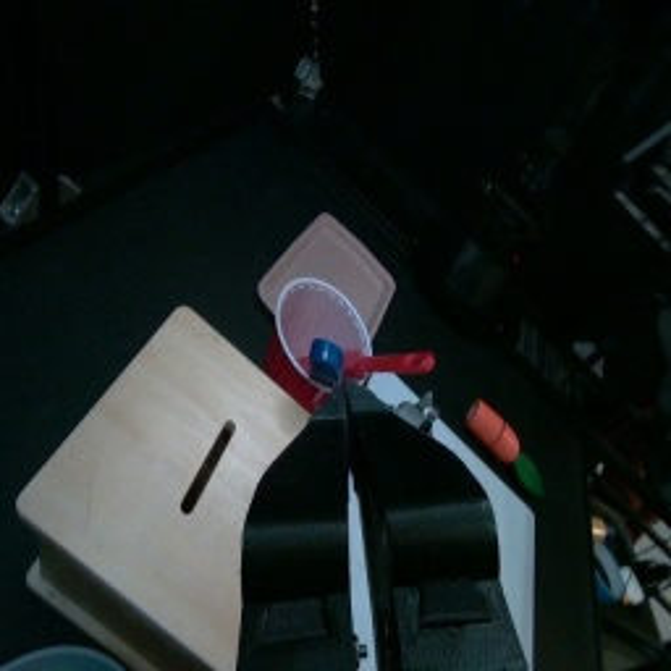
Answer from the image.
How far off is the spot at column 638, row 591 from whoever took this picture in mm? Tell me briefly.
It's roughly 810mm from the lens.
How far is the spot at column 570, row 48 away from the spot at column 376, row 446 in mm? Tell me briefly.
About 732mm apart.
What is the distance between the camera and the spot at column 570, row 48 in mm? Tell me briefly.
Estimated at 630mm.
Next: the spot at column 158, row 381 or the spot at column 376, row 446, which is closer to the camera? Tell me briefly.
The closer one is the spot at column 376, row 446.
